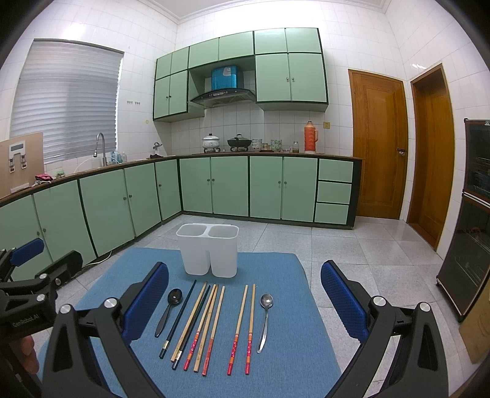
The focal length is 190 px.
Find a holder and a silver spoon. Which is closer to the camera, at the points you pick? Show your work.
Holder: at (208, 249), depth ≈ 43.3 cm
Silver spoon: at (265, 318), depth ≈ 32.2 cm
Comparison: 32.2 < 43.3
Closer to the camera: silver spoon
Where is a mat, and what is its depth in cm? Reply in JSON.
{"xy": [284, 306], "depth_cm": 35.4}
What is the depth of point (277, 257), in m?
0.543
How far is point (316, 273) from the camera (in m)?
1.198
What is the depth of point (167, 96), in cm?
209.9
